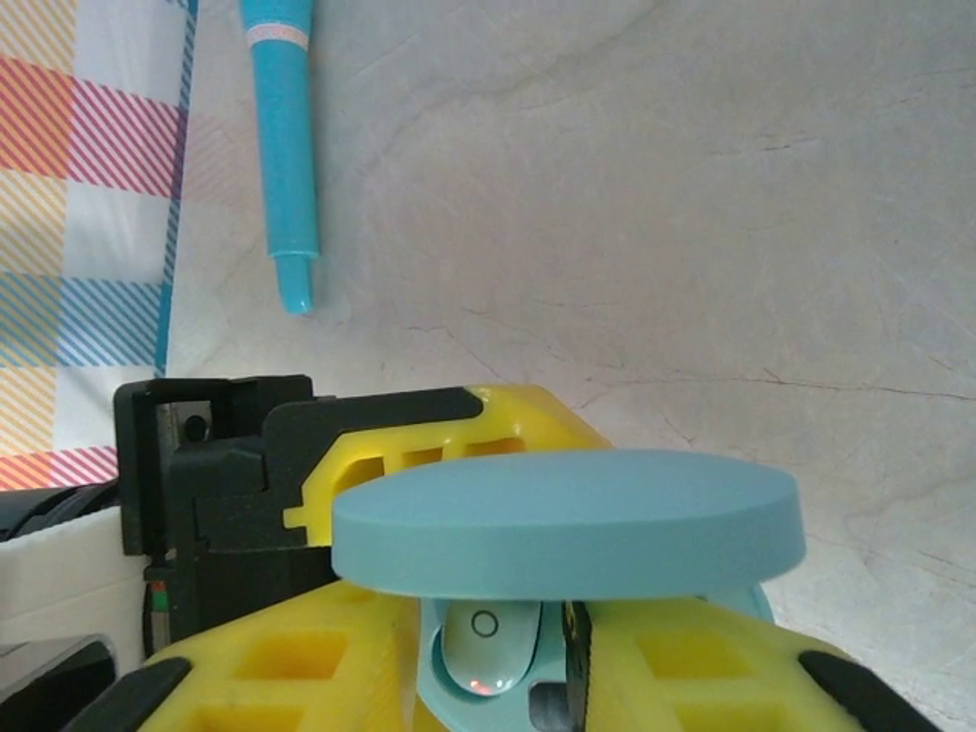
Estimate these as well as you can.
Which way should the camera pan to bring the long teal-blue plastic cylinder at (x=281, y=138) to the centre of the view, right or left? Left
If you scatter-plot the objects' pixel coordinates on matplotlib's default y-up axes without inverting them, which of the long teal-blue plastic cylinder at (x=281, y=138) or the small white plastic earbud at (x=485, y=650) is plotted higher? The small white plastic earbud
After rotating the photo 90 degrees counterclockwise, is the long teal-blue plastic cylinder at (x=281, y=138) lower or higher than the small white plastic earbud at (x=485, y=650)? Lower
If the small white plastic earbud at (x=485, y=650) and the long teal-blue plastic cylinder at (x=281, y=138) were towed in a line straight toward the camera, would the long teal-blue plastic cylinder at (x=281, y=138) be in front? No
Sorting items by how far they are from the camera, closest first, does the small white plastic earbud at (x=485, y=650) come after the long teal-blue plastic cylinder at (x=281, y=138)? No
